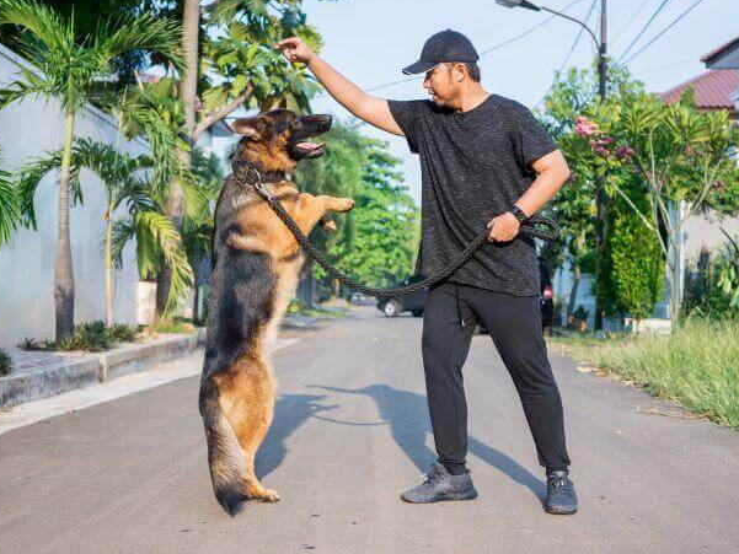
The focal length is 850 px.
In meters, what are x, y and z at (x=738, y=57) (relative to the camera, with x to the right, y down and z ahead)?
(11.15, -6.66, 25.92)

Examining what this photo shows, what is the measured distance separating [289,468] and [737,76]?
121ft

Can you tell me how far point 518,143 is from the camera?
422 cm

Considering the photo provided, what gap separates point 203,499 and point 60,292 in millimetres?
7536

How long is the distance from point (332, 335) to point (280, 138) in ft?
52.1

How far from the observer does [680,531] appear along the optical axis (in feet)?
12.4

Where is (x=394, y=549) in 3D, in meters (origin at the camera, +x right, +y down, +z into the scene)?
(0.10, 1.12, 3.50)

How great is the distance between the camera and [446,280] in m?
4.36

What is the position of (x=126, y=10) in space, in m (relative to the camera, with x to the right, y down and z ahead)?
(-4.81, -5.27, 16.83)

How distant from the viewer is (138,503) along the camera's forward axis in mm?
4258

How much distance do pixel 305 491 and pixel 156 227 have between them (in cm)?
869

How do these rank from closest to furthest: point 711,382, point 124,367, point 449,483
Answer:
point 449,483 < point 711,382 < point 124,367

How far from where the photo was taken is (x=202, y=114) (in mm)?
17983

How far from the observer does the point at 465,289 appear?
170 inches

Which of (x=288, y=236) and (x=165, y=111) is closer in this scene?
(x=288, y=236)

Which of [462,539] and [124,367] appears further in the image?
[124,367]

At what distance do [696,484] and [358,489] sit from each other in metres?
1.89

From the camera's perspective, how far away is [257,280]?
444cm

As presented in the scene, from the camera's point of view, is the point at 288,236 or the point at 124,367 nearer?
the point at 288,236

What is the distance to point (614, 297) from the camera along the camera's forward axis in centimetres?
1787

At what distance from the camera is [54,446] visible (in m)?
5.86

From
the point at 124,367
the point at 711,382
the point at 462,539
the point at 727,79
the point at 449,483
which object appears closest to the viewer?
the point at 462,539

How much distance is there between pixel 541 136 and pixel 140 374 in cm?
839
